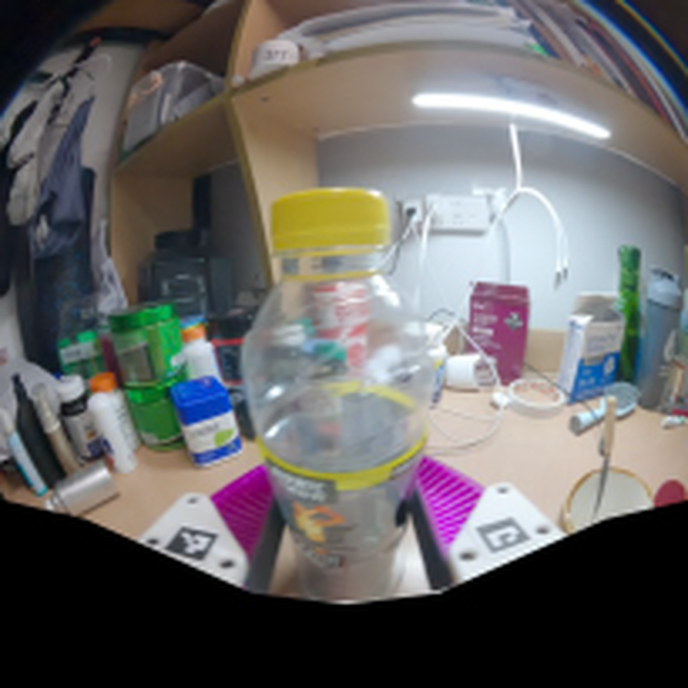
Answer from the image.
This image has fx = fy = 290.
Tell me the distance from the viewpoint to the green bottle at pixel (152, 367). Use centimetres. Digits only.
27.7
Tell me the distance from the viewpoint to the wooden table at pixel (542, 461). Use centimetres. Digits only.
25.2
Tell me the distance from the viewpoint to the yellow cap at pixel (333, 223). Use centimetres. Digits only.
6.7
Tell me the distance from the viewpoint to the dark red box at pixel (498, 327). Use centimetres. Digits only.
42.3
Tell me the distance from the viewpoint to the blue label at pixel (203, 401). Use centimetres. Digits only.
26.6
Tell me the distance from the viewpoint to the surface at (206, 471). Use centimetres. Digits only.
27.8
